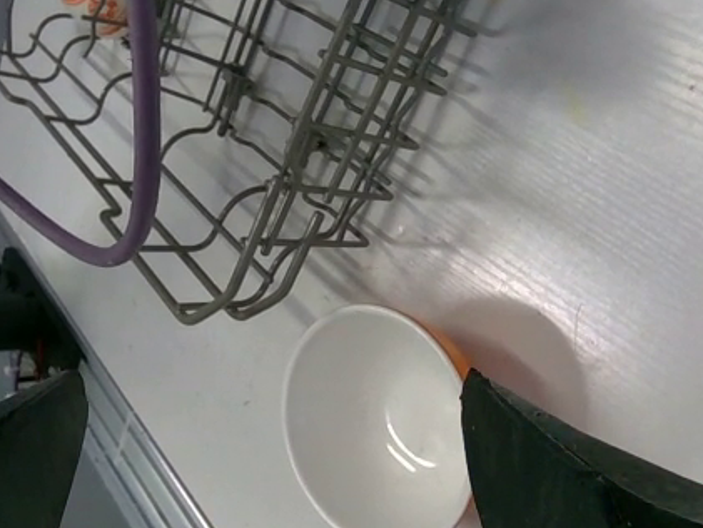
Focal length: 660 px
[request] Which has more distance from the camera: the spot at pixel (600, 116) or the spot at pixel (196, 146)?
[reply] the spot at pixel (196, 146)
[request] Which has more distance from the camera: the spot at pixel (496, 495) or the spot at pixel (334, 355)?
[reply] the spot at pixel (334, 355)
[request] Which has more distance from the camera: the spot at pixel (483, 368) or the spot at pixel (665, 17)?
[reply] the spot at pixel (483, 368)
[request] Compute the depth of the spot at pixel (556, 196) in camera coordinates. Answer in centimetres. A rough figure will do. Don't use digits.
[reply] thirty centimetres
